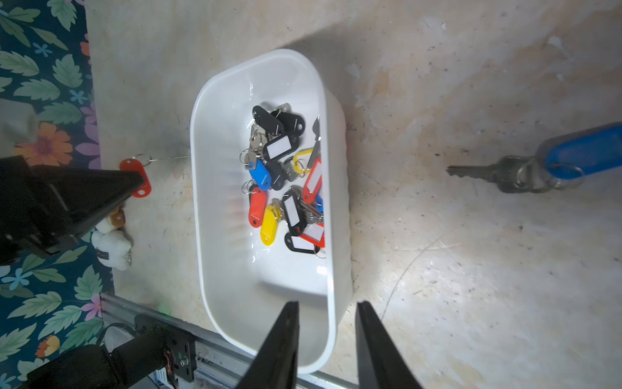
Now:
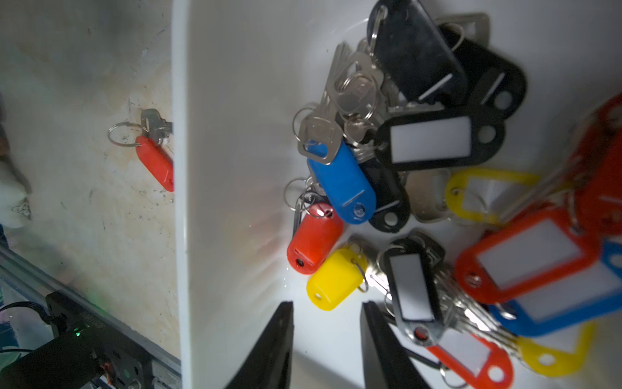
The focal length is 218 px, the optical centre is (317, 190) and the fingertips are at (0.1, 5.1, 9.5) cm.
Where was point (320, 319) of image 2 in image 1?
[268, 253]
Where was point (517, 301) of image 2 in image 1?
[319, 195]
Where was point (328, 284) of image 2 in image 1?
[267, 229]
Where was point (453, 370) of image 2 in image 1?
[310, 242]
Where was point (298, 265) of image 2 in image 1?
[254, 224]
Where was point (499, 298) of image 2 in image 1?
[314, 198]
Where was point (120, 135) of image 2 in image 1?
[178, 192]
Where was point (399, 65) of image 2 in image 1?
[266, 126]
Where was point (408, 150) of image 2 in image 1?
[273, 152]
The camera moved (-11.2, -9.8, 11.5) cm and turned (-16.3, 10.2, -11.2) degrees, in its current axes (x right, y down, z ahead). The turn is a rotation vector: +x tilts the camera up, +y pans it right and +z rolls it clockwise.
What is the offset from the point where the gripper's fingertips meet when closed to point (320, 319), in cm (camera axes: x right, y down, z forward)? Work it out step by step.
Same point in image 1: (268, 253)
Lens distortion: small
Corrected for the turn = (268, 253) rotated by (16.3, -10.2, 11.2) degrees = (222, 177)
Parallax in y = 177 - 319 = -142 px
Pixels from centre = 177 - 190 = -13 px
Depth = (focal length * move down - pixels from centre * move ahead) / parallax = (218 * (-9.8) - (-13) * 11.5) / (-142) = (-2136.4 - (-149.5)) / (-142) = -1986.9 / (-142) = 14.0 cm
Right of the camera: about 0.2 cm
Down from the camera: about 7.7 cm
Offset = (right, down, depth) - fingertips = (0.2, 7.7, 14.0) - (0.1, 5.1, 9.5) = (0.1, 2.6, 4.5) cm
Would closing now pinch that exact spot? no
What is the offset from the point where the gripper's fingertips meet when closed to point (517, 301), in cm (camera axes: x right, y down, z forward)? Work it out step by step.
Same point in image 1: (319, 195)
Lens distortion: small
Corrected for the turn = (319, 195) rotated by (16.3, -10.2, 11.2) degrees = (284, 128)
Parallax in x = 284 - 517 = -233 px
Pixels from centre = 284 - 317 = -33 px
Depth = (focal length * move right - pixels from centre * move ahead) / parallax = (218 * (-11.2) - (-33) * 11.5) / (-233) = (-2441.6 - (-379.5)) / (-233) = -2062.1 / (-233) = 8.9 cm
Right of the camera: about 8.2 cm
Down from the camera: about 4.2 cm
Offset = (right, down, depth) - fingertips = (8.2, 4.2, 8.9) - (0.1, 5.1, 9.5) = (8.1, -0.9, -0.6) cm
Would closing now pinch that exact spot? no
